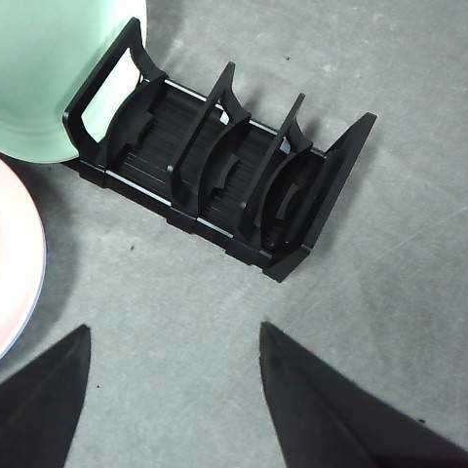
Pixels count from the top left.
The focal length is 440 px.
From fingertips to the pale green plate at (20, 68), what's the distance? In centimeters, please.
approx. 27.2 centimeters
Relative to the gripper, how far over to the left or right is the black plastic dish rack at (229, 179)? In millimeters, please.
42 millimeters right
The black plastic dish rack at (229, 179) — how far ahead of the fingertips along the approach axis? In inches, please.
approx. 8.8 inches
